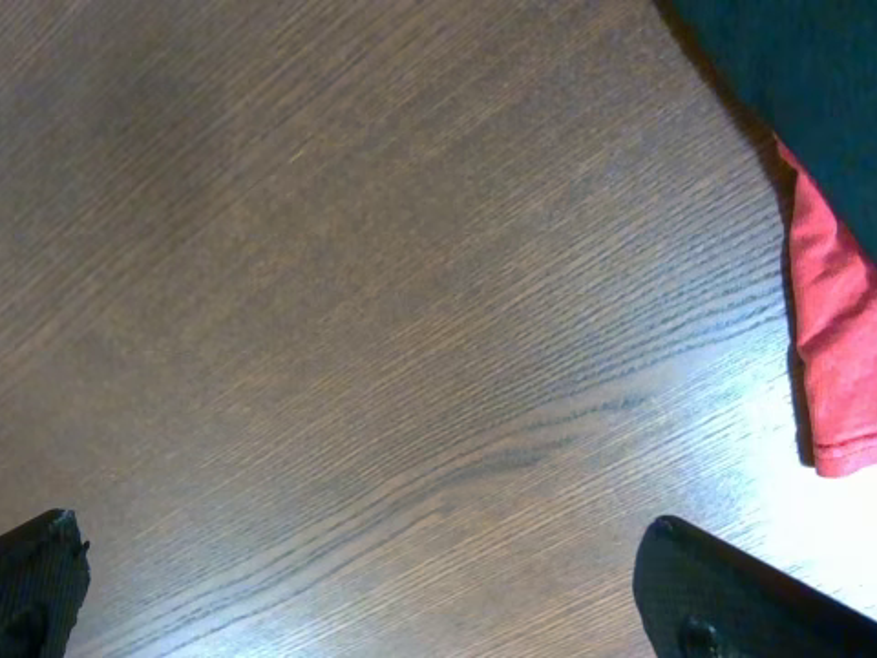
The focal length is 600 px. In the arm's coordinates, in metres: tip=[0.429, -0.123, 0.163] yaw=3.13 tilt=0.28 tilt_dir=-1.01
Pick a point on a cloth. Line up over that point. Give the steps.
Cloth: at (834, 64)
Going straight down, the gripper lands at: (421, 334)
Error right in the picture ≈ 0.140 m
Error up in the picture ≈ 0.104 m
Picture right, in the arm's axes = (cos(yaw), sin(yaw)) = (cos(3.13), sin(3.13)) = (-1.000, 0.012)
Picture up, in the arm's axes = (-sin(yaw), cos(yaw)) = (-0.012, -1.000)
Move = error right × picture right + error up × picture up = 0.140 × (-1.000, 0.012) + 0.104 × (-0.012, -1.000) = (-0.141, -0.102) m
Target = tip + move = (0.429, -0.123) + (-0.141, -0.102) = (0.288, -0.225) m
Length of the move = √((-0.141)² + (-0.102)²) = 0.174 m
Lined up to begin with (within 0.02 m)? 0.174 ≥ 0.02, so no
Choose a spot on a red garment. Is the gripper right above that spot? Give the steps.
Red garment: at (874, 366)
Going straight down, the gripper lands at: (421, 334)
Error right in the picture ≈ 0.174 m
Error up in the picture ≈ -0.004 m
Picture right, in the arm's axes = (cos(yaw), sin(yaw)) = (cos(3.13), sin(3.13)) = (-1.000, 0.012)
Picture up, in the arm's axes = (-sin(yaw), cos(yaw)) = (-0.012, -1.000)
Move = error right × picture right + error up × picture up = 0.174 × (-1.000, 0.012) + (-0.004) × (-0.012, -1.000) = (-0.174, 0.006) m
Target = tip + move = (0.429, -0.123) + (-0.174, 0.006) = (0.255, -0.117) m
Length of the move = √((-0.174)² + 0.006²) = 0.174 m
Lined up (within 0.02 m)? 0.174 ≥ 0.02, so no
